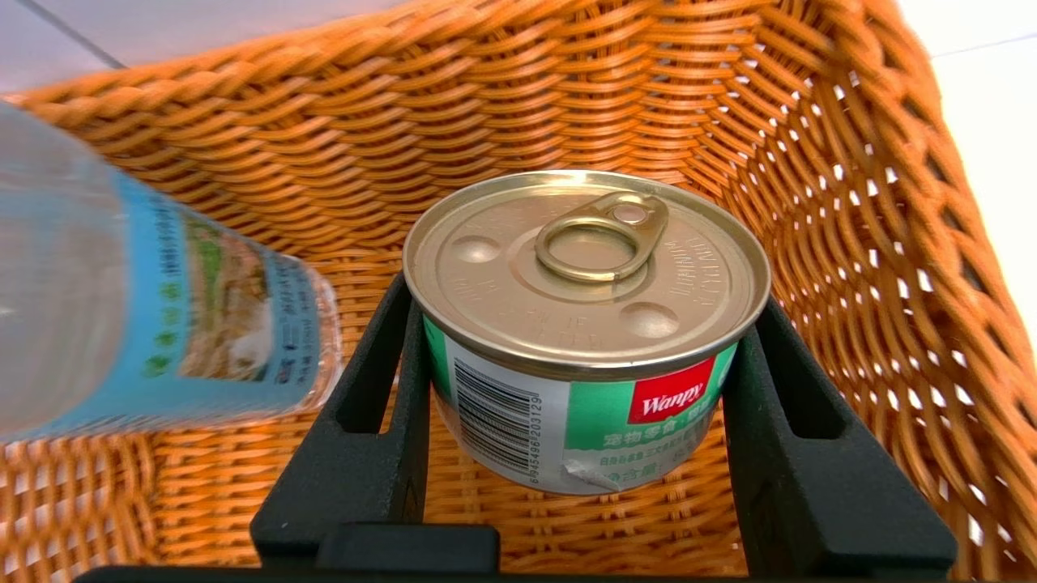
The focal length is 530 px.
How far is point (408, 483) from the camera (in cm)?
8.2
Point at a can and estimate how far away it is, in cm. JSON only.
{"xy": [586, 325], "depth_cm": 9.0}
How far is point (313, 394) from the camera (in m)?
0.184
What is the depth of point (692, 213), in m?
0.117
